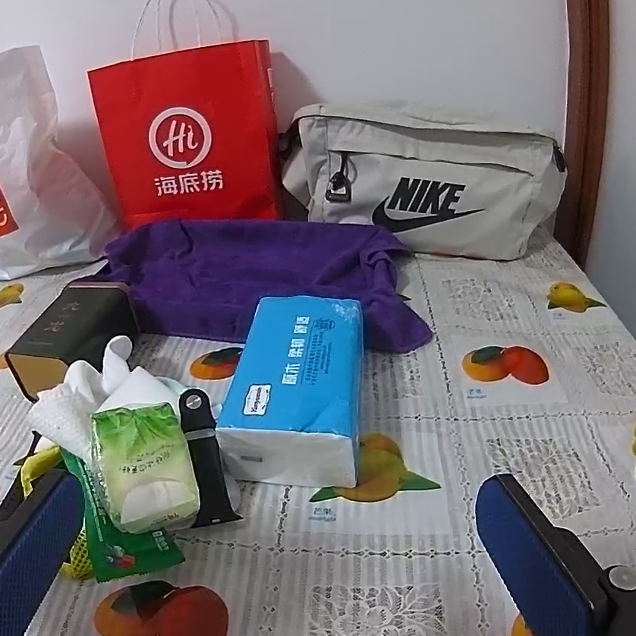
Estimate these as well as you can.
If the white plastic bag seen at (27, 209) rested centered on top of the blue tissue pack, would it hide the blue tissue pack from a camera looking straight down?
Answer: yes
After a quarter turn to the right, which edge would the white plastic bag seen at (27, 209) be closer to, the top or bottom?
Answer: top
